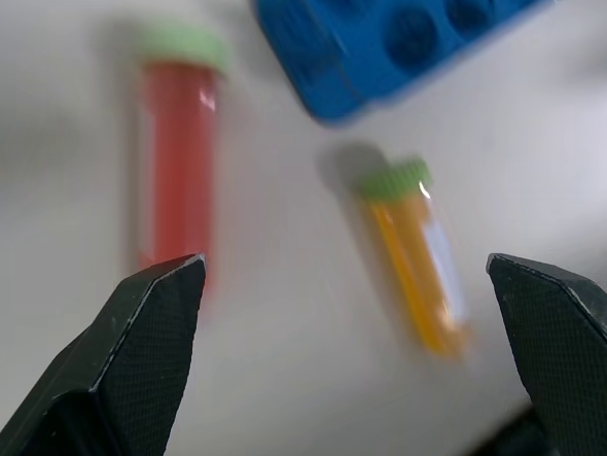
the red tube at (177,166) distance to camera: 15.4 cm
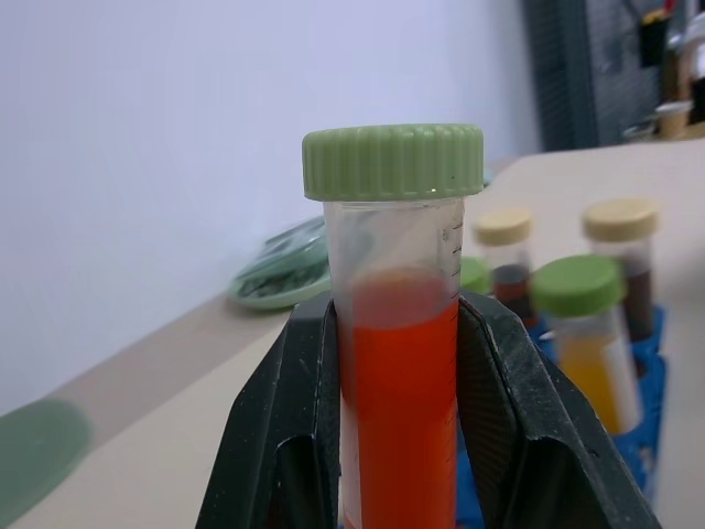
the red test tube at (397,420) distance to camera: 8.2 cm
